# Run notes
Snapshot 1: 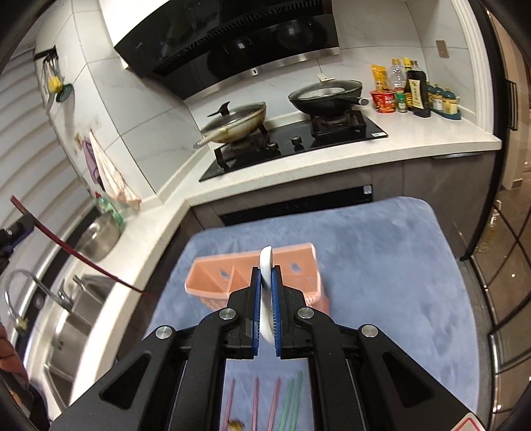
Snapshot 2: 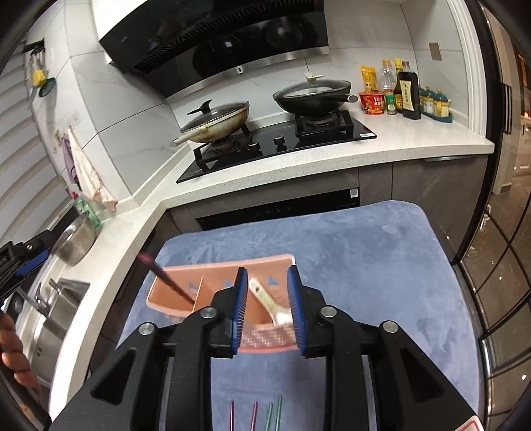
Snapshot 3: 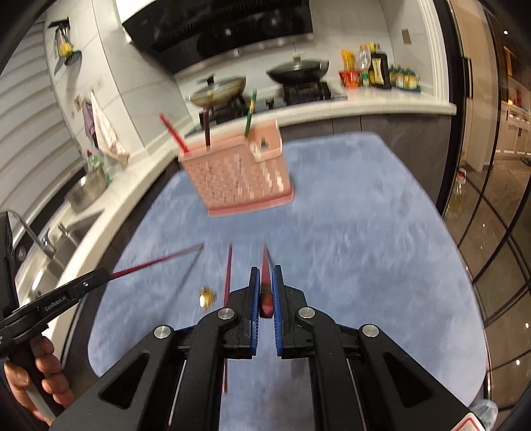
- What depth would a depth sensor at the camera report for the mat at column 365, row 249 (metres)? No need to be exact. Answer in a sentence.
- The range from the camera to the mat at column 365, row 249 is 0.27 m.
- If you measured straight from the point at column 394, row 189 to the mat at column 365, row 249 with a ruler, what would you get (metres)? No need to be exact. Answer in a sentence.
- The actual distance between the point at column 394, row 189 and the mat at column 365, row 249 is close to 0.16 m.
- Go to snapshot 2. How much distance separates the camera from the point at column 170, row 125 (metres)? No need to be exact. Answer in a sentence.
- Looking through the camera, the point at column 170, row 125 is about 0.98 m away.
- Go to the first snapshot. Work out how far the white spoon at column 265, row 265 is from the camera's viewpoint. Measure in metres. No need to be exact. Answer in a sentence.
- The picture puts the white spoon at column 265, row 265 at a depth of 0.11 m.
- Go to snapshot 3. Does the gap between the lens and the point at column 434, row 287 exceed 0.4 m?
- no
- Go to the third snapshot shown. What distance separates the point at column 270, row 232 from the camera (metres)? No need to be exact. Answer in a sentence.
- The picture puts the point at column 270, row 232 at a depth of 0.35 m.
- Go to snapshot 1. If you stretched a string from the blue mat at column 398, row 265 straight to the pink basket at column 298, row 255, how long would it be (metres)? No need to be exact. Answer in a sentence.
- As the crow flies, the blue mat at column 398, row 265 to the pink basket at column 298, row 255 is 0.21 m.
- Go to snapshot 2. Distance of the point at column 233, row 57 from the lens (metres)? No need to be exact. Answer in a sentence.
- The point at column 233, row 57 is at a depth of 0.72 m.
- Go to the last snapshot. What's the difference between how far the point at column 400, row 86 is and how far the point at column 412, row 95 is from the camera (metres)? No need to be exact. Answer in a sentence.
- The point at column 400, row 86 is farther from the camera than the point at column 412, row 95 by 0.11 m.
